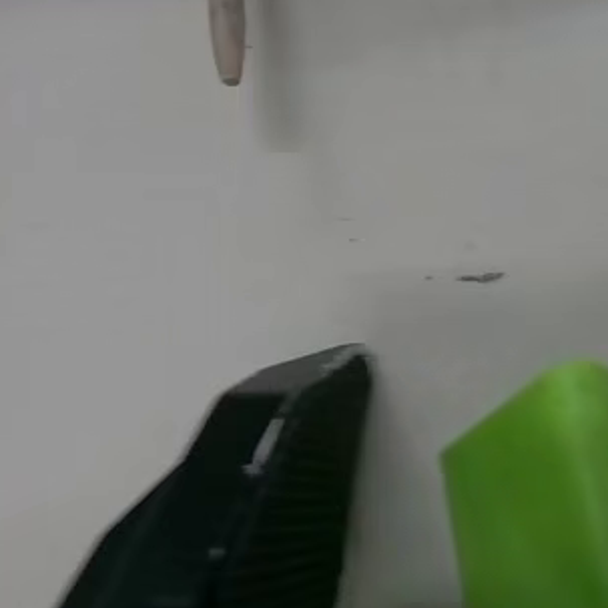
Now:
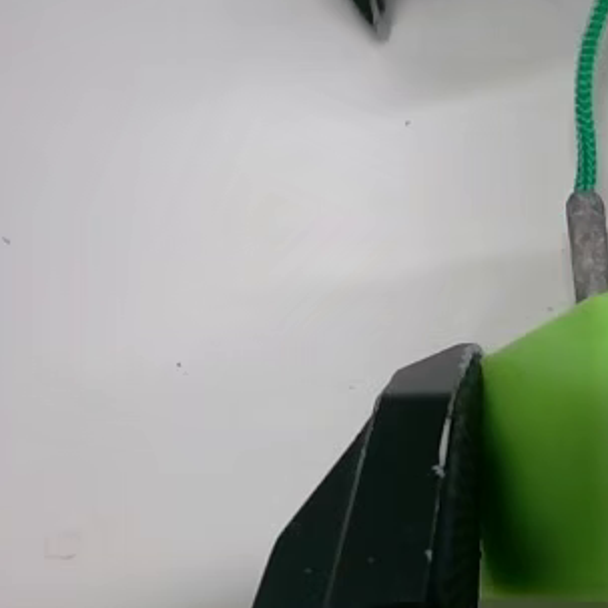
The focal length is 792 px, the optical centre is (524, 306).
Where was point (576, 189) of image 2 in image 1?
moved
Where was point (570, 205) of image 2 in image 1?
moved
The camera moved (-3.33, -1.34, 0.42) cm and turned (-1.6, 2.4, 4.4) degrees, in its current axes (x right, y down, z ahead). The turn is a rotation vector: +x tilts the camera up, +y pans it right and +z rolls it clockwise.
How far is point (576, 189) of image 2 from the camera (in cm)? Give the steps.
Match in image 1: it moved, so can't triangulate
Depth ≈ 10.9 cm
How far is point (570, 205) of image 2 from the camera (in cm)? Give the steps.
Match in image 1: it moved, so can't triangulate
Depth ≈ 10.8 cm
